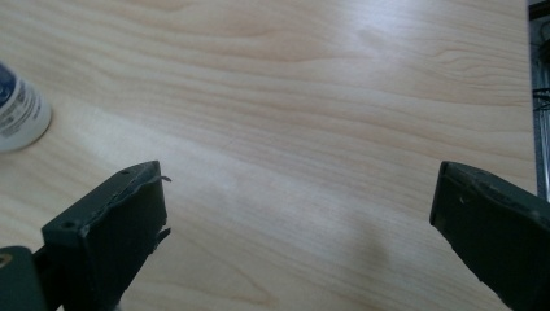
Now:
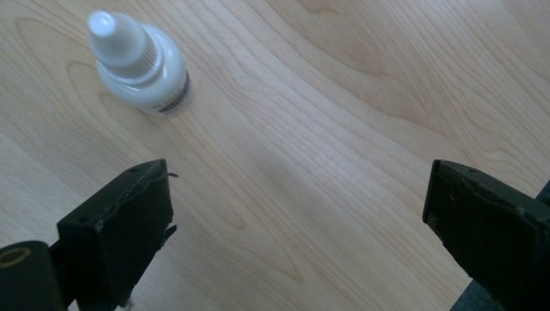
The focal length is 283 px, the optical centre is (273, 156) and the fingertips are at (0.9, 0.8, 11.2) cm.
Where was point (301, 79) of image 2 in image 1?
[180, 63]
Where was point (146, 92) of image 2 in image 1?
out of view
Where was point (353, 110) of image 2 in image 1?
[252, 70]
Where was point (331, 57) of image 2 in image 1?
[206, 36]
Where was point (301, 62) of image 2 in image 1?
[174, 50]
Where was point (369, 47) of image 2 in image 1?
[243, 16]
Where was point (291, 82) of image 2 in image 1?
[168, 69]
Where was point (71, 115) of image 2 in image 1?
out of view
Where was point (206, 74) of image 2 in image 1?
[69, 93]
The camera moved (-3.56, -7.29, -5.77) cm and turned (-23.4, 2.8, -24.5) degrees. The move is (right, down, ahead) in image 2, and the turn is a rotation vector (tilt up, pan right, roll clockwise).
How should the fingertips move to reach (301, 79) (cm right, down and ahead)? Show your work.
In image 1: (180, 63)
Lens distortion: small
Without the rotation = (180, 63) rotated by (23.4, -2.8, 24.5) degrees = (226, -144)
Shift in y = -144 - 79 = -223 px
Pixels from centre = -144 - 156 = -300 px
Depth = (focal length * move down - pixels from centre * move ahead) / shift = (283 * (-7.29) - (-300) * (-5.77)) / (-223) = (-2063.07 - 1731) / (-223) = -3794.07 / (-223) = 17.0 cm
Right of the camera = (x - centre x) * depth / focal length = (301 - 273) * 17.0 / 283 = 1.7 cm
Down from the camera = (y - centre y) * depth / focal length = (79 - 156) * 17.0 / 283 = -4.6 cm
From the fingertips = (right, down, depth) - fingertips = (1.7, -4.6, 17.0) - (0.9, 0.8, 11.2) = (0.8, -5.4, 5.8) cm
If I closed now, would that point be between the fingertips? no
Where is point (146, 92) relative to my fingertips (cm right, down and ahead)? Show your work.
In image 1: out of view, so can't triangulate
Estimated depth ~ 10.1 cm
Right of the camera = (x - centre x) * depth / focal length = (146 - 273) * 10.1 / 283 = -4.5 cm
Down from the camera = (y - centre y) * depth / focal length = (92 - 156) * 10.1 / 283 = -2.3 cm
From the fingertips = (right, down, depth) - fingertips = (-4.5, -2.3, 10.1) - (0.9, 0.8, 11.2) = (-5.4, -3.1, -1.1) cm
If I closed now, would that point be between the fingertips? no
